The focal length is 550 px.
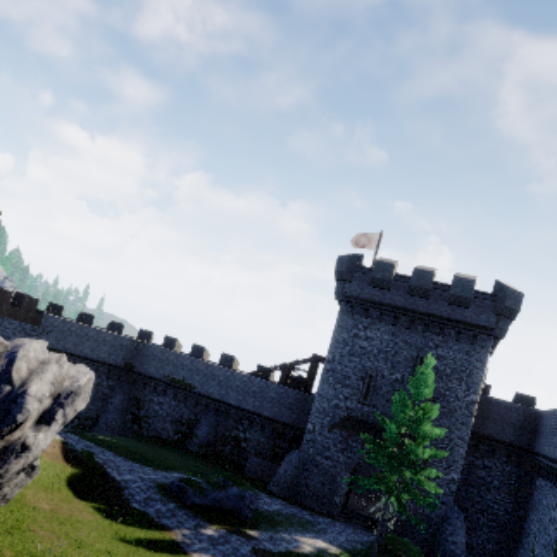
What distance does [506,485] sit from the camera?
120 feet

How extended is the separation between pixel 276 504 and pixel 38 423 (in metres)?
19.8

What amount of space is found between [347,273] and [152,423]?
2056 cm

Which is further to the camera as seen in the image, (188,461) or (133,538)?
(188,461)

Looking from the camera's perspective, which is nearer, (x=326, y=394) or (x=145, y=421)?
(x=326, y=394)

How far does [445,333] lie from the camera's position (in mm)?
36837

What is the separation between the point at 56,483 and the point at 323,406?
19.9 metres

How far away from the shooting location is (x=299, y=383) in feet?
151

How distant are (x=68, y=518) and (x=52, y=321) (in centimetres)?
2637

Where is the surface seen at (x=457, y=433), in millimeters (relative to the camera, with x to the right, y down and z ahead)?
(10998, 9746, 35219)

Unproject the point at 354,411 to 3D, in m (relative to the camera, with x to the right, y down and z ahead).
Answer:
(4.93, 8.96, 37.24)

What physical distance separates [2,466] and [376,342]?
1042 inches

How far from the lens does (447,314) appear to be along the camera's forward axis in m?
36.6

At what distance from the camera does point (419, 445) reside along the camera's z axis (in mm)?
29272

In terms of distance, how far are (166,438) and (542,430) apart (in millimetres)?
27087

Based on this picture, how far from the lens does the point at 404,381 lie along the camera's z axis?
3681cm

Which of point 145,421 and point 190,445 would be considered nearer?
point 190,445

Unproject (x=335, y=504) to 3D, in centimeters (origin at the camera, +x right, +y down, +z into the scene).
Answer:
(357, 1476, 3598)

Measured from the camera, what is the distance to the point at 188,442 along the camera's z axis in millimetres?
42623

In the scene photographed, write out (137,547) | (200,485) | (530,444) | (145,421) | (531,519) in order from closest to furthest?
(137,547)
(200,485)
(531,519)
(530,444)
(145,421)

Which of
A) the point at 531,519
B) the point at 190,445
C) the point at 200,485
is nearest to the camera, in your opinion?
the point at 200,485

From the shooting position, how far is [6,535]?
16.3 m

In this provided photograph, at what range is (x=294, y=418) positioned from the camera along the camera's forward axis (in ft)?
136
